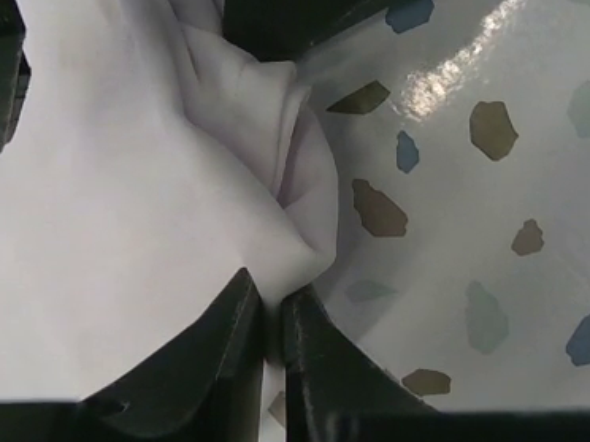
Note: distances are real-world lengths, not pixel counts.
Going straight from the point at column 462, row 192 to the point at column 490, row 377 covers 5.3 cm.
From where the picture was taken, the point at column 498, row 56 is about 16.1 cm away.
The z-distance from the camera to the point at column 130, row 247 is 18.3 cm.
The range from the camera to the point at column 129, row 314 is 18.9 cm.
